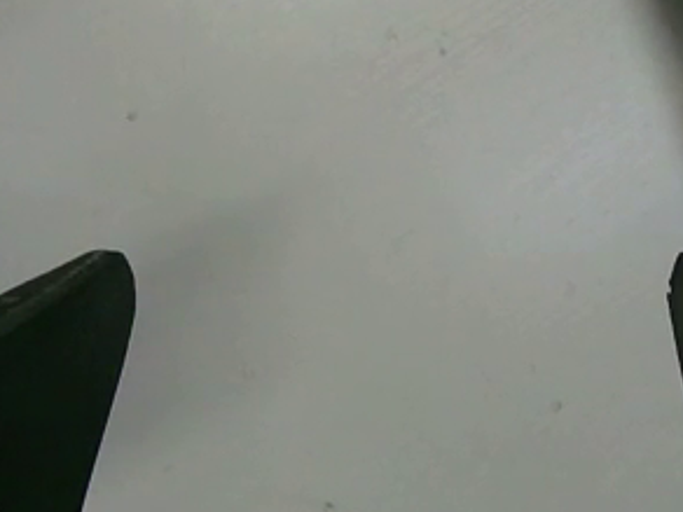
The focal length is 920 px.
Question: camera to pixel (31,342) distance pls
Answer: 4.7 inches

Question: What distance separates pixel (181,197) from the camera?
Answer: 11.3 inches

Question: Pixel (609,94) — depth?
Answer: 12.4 inches

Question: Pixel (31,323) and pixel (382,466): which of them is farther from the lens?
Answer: Pixel (382,466)

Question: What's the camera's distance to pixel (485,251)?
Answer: 12.6 inches

